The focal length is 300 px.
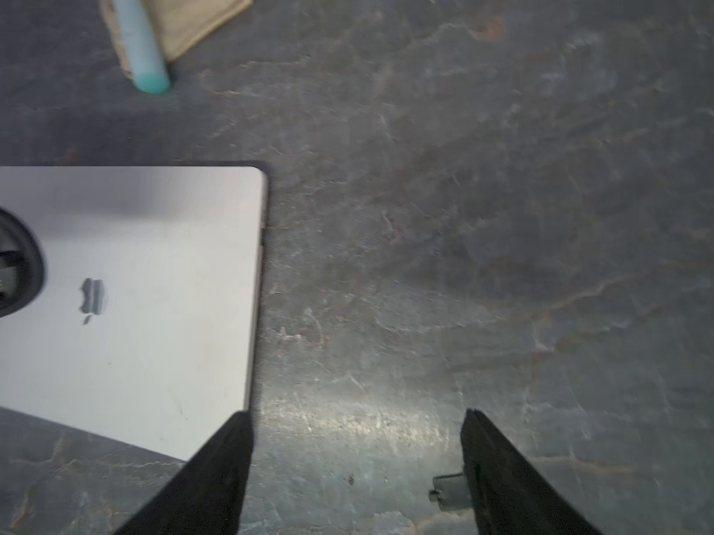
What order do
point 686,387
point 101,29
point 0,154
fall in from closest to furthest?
point 686,387 → point 101,29 → point 0,154

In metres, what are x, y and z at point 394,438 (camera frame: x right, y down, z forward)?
(0.026, 0.108, 0.207)

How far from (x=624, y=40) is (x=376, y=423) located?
27.8cm

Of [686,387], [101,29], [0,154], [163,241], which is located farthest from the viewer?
[0,154]

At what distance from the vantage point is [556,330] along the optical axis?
7.36 inches

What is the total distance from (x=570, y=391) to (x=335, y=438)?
15.4 cm

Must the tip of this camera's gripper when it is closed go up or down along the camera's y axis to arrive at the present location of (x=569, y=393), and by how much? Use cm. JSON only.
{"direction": "down", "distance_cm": 2.3}

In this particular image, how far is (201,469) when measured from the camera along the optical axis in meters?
0.072

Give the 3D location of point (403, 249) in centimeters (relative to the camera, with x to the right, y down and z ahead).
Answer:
(3.2, -1.2, 20.9)

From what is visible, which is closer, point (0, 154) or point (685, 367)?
point (685, 367)

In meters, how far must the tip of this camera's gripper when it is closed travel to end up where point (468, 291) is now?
0.131

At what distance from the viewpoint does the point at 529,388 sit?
0.189 meters

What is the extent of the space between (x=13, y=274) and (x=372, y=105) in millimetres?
222

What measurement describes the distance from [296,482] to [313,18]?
0.328 metres

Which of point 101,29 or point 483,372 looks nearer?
point 483,372

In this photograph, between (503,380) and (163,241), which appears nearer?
(503,380)

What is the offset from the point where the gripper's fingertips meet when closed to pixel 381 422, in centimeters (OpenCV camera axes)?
(1.7, 5.1, 11.2)

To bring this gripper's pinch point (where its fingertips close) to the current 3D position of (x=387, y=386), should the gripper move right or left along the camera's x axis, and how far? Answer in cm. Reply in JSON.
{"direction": "right", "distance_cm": 2.1}

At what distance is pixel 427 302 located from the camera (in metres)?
0.204

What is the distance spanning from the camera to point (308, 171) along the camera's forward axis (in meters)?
0.227

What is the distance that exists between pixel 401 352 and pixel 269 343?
0.100 meters

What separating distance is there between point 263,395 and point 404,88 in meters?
0.235

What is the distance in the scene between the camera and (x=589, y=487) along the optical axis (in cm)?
18.1

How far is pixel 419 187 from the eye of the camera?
0.208 m

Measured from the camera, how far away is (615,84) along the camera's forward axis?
0.602 ft

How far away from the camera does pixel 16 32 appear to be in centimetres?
30.7

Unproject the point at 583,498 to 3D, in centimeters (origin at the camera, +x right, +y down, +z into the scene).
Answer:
(13.4, 12.8, 18.1)
